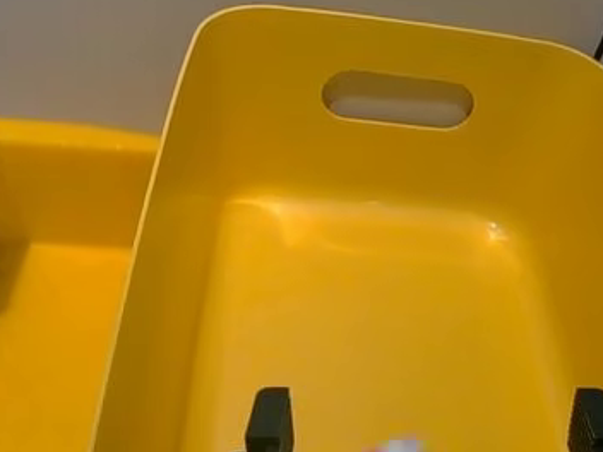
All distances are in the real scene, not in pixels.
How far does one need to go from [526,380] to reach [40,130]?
0.262 meters

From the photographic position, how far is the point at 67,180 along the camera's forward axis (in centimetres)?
33.4

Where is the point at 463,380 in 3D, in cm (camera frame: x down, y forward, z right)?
(7.9, 33.1, 8.2)

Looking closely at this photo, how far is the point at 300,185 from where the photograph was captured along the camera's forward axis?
39.6 cm

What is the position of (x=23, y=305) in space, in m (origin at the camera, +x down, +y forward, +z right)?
(0.039, 0.338, -0.131)

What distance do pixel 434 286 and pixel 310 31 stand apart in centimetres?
15.0

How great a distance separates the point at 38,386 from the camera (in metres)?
0.310

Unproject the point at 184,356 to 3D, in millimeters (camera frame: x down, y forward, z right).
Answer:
(56, 294, -49)

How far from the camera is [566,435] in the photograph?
0.310 meters

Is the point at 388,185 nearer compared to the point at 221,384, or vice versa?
the point at 221,384

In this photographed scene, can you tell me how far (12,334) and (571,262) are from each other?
0.907ft

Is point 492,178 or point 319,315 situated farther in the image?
point 492,178

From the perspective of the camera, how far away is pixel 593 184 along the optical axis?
0.327 metres

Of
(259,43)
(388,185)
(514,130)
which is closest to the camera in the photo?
(259,43)

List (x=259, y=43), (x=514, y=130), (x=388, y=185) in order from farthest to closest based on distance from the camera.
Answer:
(x=388, y=185) → (x=514, y=130) → (x=259, y=43)

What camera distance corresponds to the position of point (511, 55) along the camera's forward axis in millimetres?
337

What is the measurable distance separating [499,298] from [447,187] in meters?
0.073

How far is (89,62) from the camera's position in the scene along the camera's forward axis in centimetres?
35.9

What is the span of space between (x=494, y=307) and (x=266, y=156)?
0.152 meters

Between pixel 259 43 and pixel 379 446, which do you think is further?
pixel 259 43

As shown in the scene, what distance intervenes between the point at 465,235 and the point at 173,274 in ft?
0.637

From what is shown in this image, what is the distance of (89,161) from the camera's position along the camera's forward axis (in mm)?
325

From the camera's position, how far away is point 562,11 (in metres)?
0.319
